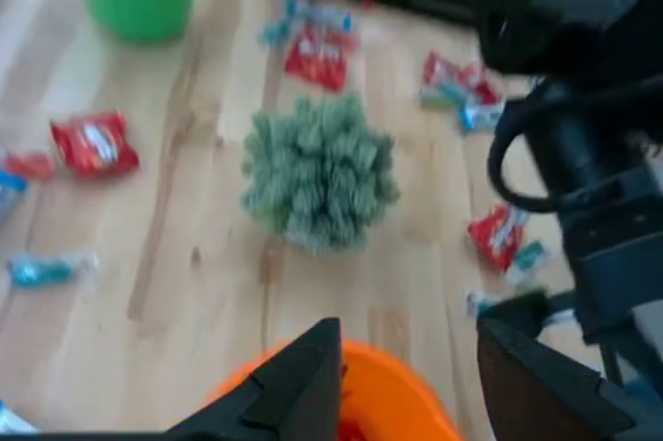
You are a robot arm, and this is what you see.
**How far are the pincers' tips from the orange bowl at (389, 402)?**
around 9.1 in

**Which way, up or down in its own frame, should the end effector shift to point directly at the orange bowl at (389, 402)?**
down

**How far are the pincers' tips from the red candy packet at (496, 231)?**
around 17.2 in

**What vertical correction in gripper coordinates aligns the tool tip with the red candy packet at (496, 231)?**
down 3.7 in

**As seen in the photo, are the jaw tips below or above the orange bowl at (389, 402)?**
above

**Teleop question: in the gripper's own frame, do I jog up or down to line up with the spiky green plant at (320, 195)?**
down

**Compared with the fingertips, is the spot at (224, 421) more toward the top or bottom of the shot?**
bottom

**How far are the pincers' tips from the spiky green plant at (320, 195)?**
around 11.3 in

